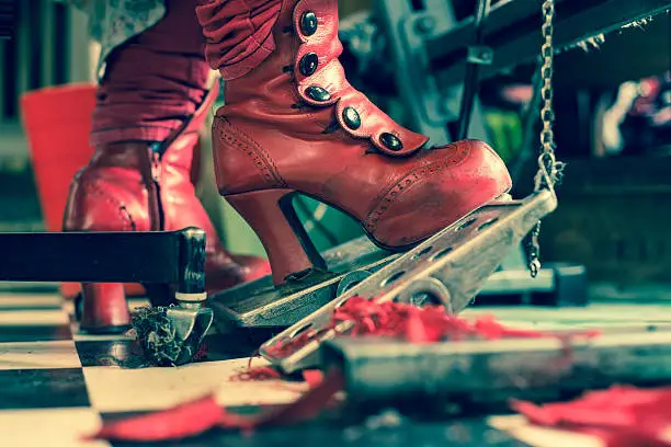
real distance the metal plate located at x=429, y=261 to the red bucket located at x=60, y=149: 76.4 cm
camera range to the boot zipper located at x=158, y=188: 115.1 cm
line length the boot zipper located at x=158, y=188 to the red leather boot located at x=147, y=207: 1.9 cm
